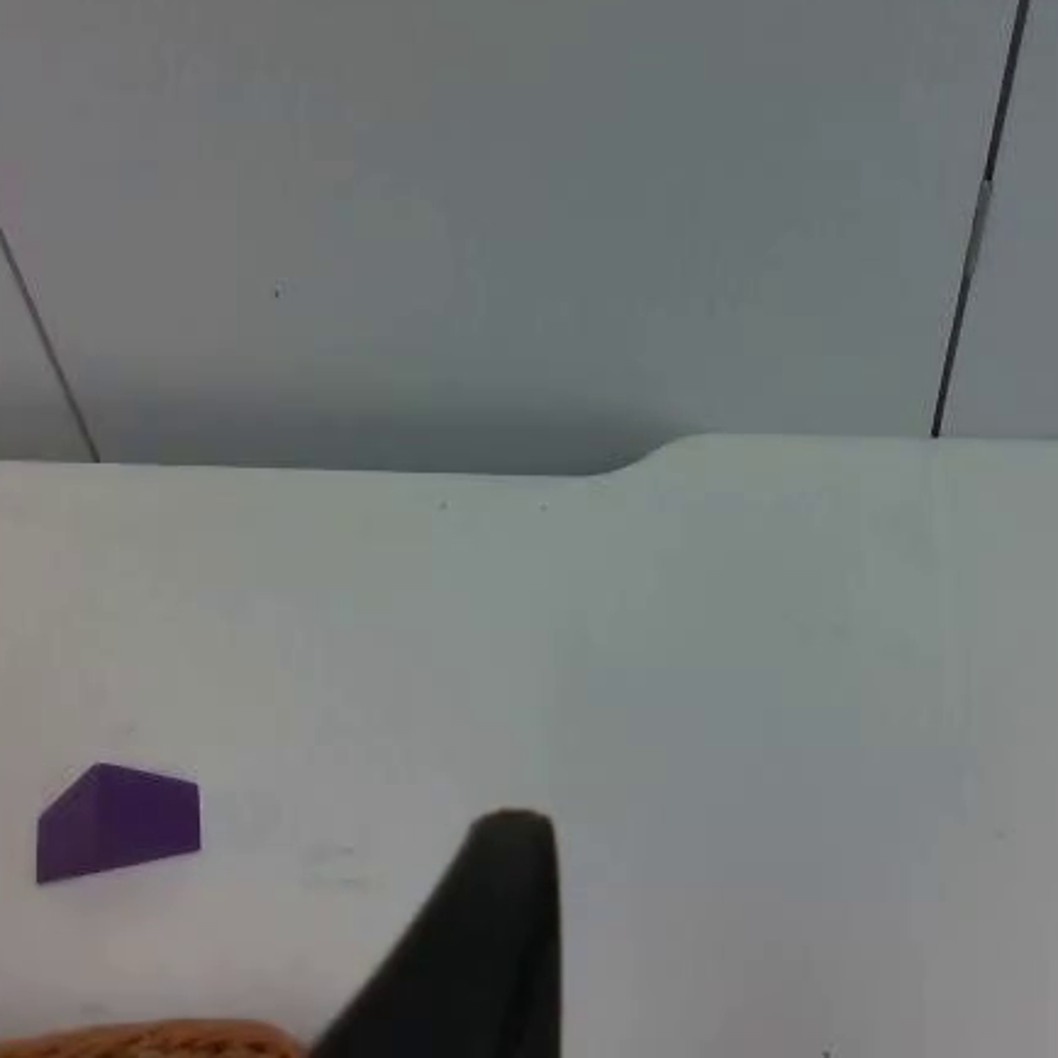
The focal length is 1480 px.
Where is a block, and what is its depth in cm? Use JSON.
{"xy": [118, 822], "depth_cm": 54.6}
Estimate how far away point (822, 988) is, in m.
0.517
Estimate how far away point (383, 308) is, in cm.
65.0
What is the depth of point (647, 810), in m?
0.565
